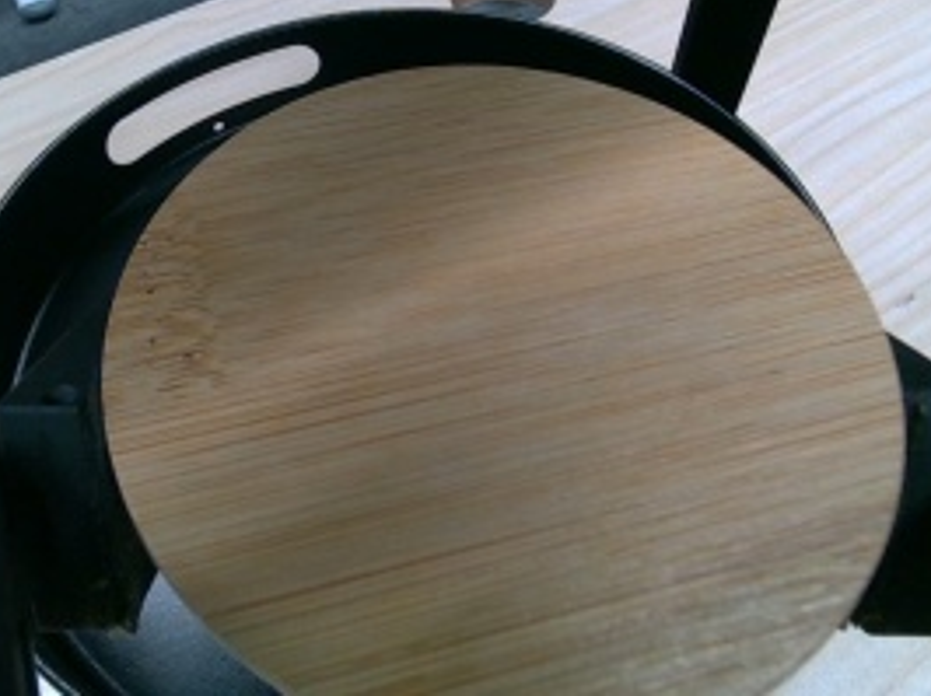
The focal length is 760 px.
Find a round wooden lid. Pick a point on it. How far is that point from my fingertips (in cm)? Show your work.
Where the fingertips would meet: pixel (460, 327), depth ≈ 11.4 cm
Round wooden lid: pixel (502, 389), depth ≈ 7.0 cm
Forward = object depth − fingertip depth = 7.0 − 11.4 = -4.4 cm
Right of the fingertips ≈ 0.0 cm
Down from the fingertips ≈ 0.3 cm
Straight-line distance = √(forward² + right² + down²) = √((-4.4)² + 0.0² + 0.3²) = 4.4 cm
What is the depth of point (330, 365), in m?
0.071
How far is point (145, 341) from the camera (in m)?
0.072
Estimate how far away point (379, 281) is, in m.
0.075
